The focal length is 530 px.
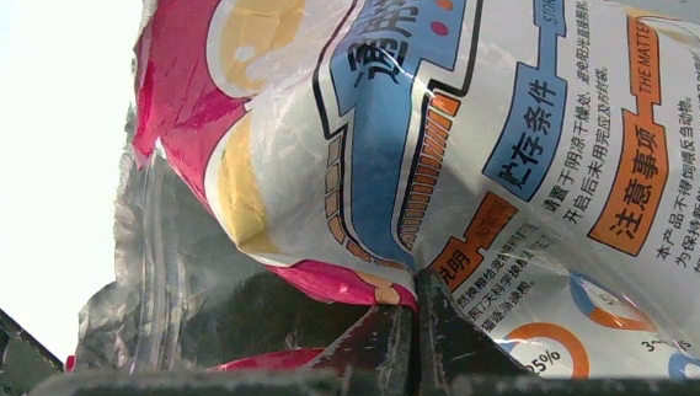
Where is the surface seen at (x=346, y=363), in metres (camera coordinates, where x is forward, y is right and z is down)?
(0.082, 0.000, 0.026)

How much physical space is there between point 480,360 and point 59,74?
0.546 meters

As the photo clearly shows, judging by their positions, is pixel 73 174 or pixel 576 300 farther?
pixel 73 174

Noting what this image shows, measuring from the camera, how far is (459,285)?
13.5 cm

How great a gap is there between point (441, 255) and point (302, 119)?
4.8 centimetres

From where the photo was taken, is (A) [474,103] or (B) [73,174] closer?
(A) [474,103]

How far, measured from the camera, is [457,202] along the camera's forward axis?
0.400 ft

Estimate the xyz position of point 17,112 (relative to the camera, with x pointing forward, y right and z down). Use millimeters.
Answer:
(554, -317, -82)

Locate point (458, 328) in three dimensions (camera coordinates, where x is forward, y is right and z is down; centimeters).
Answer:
(9.5, 2.0, 2.4)

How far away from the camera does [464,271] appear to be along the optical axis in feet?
0.436

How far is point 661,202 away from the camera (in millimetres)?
119

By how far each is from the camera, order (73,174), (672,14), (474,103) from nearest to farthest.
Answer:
(474,103)
(672,14)
(73,174)

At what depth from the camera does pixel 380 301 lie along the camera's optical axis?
117mm

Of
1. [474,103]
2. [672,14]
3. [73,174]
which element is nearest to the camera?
[474,103]

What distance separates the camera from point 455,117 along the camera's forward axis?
0.113 meters

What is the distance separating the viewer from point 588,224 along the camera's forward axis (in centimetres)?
12.0

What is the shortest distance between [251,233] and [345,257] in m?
0.023

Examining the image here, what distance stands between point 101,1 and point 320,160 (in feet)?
1.512

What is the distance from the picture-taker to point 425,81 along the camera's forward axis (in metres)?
0.111

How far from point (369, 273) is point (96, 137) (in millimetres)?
446

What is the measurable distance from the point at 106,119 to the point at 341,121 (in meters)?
0.440

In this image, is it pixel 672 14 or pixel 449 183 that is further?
pixel 672 14

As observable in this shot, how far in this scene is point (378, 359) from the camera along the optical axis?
83mm
